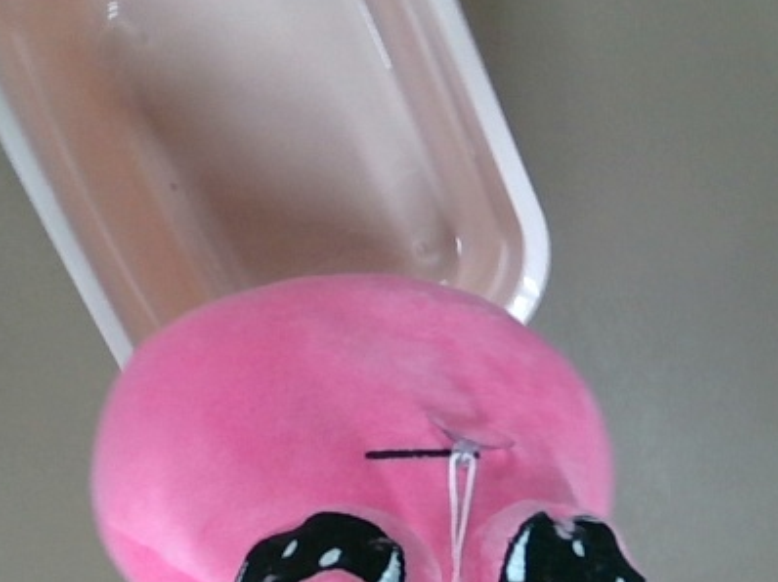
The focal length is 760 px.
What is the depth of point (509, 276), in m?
0.42
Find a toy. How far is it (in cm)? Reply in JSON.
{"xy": [350, 452], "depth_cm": 19.7}
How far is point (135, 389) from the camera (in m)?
0.21
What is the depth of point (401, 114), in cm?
50.8
